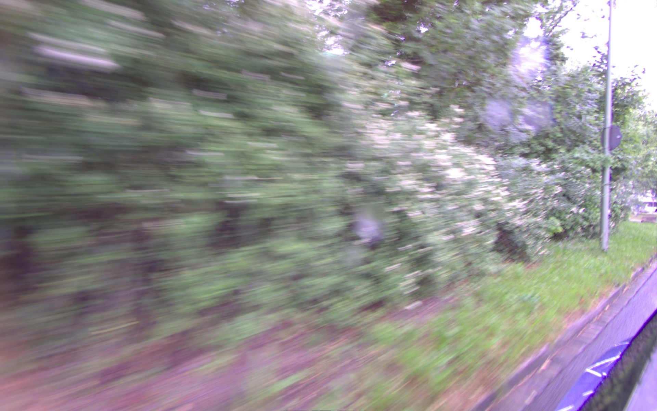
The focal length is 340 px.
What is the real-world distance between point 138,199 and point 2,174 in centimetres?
61

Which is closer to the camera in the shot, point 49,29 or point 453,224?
point 49,29

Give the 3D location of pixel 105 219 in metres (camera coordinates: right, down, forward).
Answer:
(-1.51, 0.12, 2.35)

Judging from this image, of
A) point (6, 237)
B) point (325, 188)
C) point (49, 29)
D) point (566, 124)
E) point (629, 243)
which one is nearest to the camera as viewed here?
point (49, 29)

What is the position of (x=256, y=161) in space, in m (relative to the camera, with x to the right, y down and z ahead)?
(-0.47, -0.27, 2.36)

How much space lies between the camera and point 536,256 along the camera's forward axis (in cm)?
686

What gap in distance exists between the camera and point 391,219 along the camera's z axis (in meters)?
3.41

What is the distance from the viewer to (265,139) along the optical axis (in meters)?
2.51

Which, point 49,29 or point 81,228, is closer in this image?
point 49,29

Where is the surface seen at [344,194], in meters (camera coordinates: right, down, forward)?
(0.20, -0.07, 3.38)

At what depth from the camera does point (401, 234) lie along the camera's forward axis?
3.77 m

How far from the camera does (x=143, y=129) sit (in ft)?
7.14

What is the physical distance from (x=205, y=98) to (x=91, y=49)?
898 mm

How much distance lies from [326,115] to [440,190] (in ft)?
5.53

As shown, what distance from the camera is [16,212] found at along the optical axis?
1.86 m

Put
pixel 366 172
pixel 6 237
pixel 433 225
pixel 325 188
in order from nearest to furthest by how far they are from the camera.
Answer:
pixel 6 237
pixel 325 188
pixel 433 225
pixel 366 172

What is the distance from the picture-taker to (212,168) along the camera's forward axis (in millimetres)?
2170

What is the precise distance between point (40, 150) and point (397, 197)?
2.90 metres

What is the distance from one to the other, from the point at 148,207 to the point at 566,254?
27.5ft

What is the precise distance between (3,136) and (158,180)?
3.47 ft

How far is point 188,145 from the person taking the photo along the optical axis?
2249 millimetres

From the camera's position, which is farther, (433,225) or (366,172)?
(366,172)

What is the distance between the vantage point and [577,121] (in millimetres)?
8858
